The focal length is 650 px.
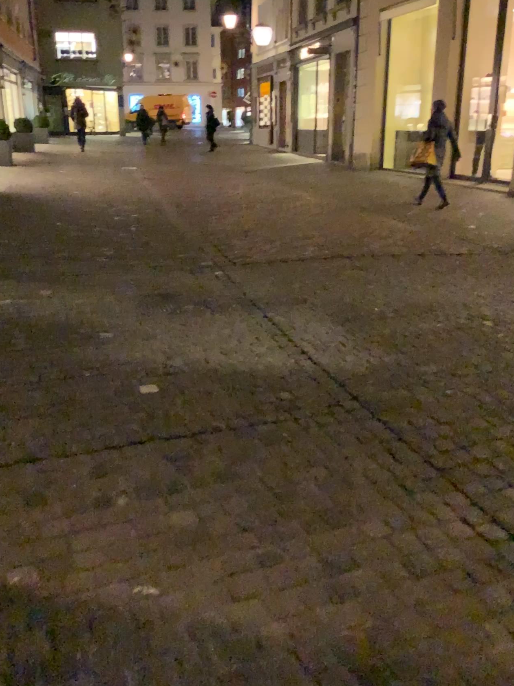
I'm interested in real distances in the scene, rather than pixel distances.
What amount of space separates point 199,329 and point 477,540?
2.40 metres

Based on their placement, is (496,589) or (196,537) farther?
(196,537)

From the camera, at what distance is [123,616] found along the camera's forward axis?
5.75ft

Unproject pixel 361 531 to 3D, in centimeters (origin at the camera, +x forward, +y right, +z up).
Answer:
(214, 35, -62)

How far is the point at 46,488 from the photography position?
7.76 ft

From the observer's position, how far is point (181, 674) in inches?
61.9

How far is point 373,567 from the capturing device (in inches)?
77.3

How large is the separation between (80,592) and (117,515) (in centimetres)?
38

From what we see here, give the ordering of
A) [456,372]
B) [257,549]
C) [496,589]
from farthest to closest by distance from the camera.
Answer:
[456,372], [257,549], [496,589]

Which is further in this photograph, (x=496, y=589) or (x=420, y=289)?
(x=420, y=289)

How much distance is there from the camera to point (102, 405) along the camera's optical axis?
303cm

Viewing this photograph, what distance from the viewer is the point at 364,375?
3407 mm

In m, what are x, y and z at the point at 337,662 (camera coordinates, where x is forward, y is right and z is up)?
(1.61, 0.20, -0.80)

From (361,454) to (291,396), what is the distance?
24.4 inches

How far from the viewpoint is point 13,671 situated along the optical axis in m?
1.58

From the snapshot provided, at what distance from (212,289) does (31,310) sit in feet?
4.31

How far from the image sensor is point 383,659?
5.32 feet

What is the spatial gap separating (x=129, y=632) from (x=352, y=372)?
2029mm

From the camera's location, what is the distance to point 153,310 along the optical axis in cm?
446

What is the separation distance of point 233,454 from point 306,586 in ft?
2.72

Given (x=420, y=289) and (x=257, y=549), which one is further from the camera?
(x=420, y=289)

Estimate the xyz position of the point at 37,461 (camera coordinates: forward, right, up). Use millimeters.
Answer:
(2554, -860, -462)

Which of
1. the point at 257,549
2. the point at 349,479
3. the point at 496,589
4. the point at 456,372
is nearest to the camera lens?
the point at 496,589
